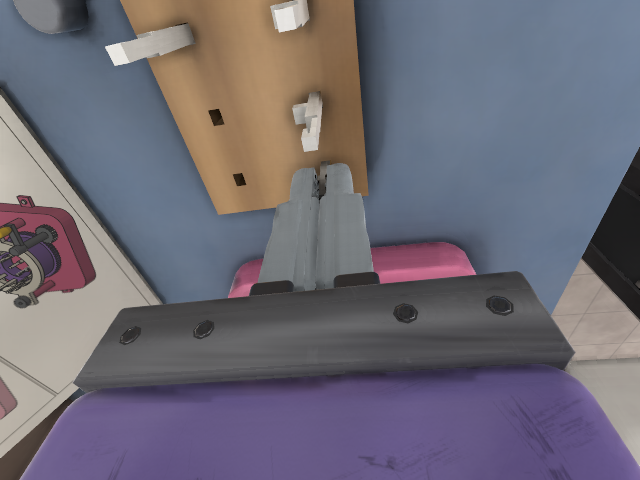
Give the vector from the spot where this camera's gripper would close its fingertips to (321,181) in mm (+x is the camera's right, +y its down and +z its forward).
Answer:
(-2, -5, 1)

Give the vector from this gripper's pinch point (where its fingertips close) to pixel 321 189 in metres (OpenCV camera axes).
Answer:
(-0.002, 0.000, -0.005)

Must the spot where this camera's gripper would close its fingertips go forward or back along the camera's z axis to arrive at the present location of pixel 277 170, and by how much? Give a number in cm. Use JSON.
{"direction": "forward", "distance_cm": 2.2}

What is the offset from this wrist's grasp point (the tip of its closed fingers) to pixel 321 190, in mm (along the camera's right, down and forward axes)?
(-2, 1, -6)

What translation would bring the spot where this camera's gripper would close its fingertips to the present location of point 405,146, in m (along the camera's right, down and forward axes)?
(0.051, -0.034, 0.038)

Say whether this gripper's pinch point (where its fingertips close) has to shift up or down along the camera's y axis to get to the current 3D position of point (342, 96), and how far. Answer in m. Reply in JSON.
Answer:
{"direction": "up", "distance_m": 0.046}

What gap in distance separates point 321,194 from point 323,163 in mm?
33

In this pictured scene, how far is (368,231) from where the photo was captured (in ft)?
0.763

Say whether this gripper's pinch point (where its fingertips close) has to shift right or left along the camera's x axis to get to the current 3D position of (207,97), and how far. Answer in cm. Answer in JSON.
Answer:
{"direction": "left", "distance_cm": 5.8}

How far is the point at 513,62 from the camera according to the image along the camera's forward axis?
0.159 metres

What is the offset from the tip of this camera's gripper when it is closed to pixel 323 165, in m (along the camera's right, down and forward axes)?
(-0.001, -0.017, 0.015)

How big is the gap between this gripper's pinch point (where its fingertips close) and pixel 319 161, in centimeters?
2.7

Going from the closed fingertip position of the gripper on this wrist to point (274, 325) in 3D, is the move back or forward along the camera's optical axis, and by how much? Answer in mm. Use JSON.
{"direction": "back", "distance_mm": 88}

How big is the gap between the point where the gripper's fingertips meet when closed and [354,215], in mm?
49

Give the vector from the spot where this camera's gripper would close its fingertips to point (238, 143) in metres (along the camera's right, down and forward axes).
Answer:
(-0.047, -0.028, 0.013)

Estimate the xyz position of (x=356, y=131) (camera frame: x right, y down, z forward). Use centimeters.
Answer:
(1.9, -5.7, 15.8)

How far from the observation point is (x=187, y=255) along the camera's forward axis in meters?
0.254

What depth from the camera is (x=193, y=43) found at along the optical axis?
0.461ft
